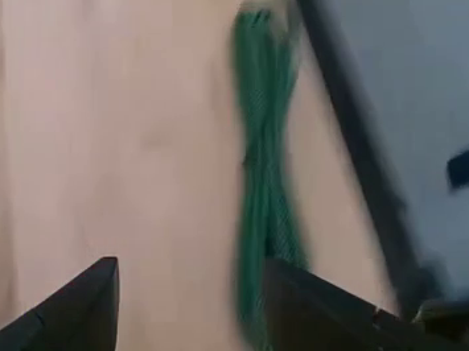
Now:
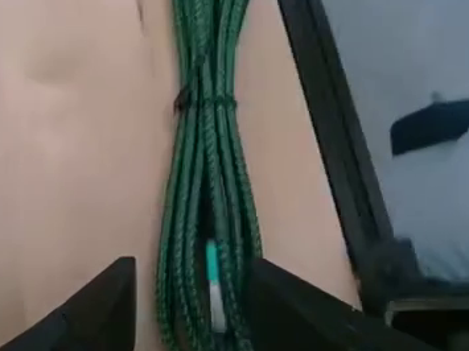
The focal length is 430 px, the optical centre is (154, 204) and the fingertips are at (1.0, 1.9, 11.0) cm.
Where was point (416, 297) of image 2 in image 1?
[442, 303]
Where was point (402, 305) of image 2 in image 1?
[430, 309]
